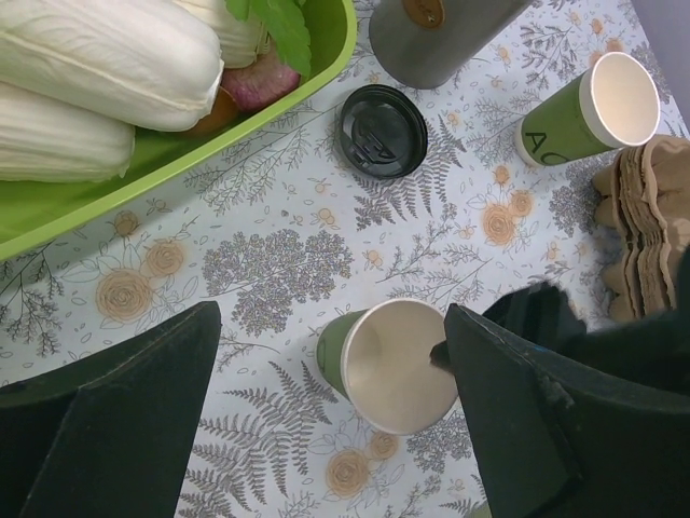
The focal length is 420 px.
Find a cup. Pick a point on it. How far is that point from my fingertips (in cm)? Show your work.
Where the fingertips would meet: pixel (332, 314), depth ≈ 14.9 cm
Cup: pixel (607, 110), depth ≈ 38.1 cm
Forward = object depth - fingertip depth = 38.1 - 14.9 = 23.2 cm
Right of the fingertips ≈ 24.8 cm
Down from the fingertips ≈ -15.7 cm
Straight-line distance = sqrt(forward^2 + right^2 + down^2) = sqrt(23.2^2 + 24.8^2 + (-15.7)^2) = 37.4 cm
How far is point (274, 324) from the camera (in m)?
0.360
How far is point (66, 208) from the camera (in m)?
0.311
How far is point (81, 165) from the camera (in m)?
0.269
